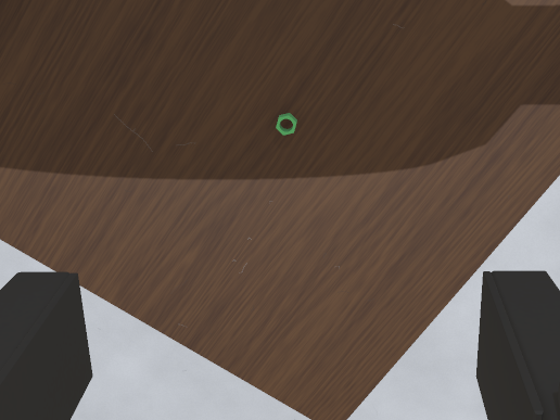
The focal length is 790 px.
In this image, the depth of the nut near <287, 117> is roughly 405 mm.
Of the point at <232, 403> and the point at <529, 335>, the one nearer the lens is the point at <529, 335>.
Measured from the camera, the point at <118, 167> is 429 mm away.
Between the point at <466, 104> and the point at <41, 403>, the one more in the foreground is the point at <41, 403>.
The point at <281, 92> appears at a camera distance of 406 mm.
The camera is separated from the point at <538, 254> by 430 mm.
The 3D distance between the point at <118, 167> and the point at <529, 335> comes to 353 mm.
